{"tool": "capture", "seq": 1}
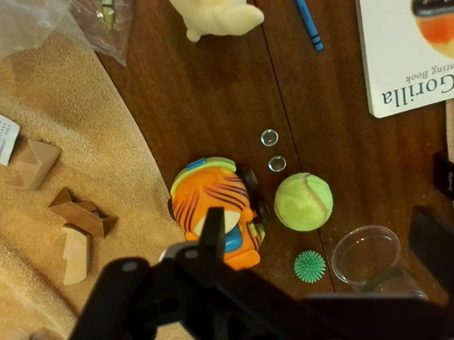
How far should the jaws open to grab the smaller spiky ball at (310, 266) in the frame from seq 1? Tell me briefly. Approximately 3.8 cm.
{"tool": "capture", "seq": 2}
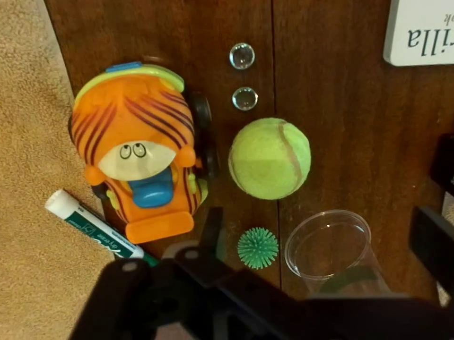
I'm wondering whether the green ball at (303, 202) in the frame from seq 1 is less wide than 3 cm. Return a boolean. False
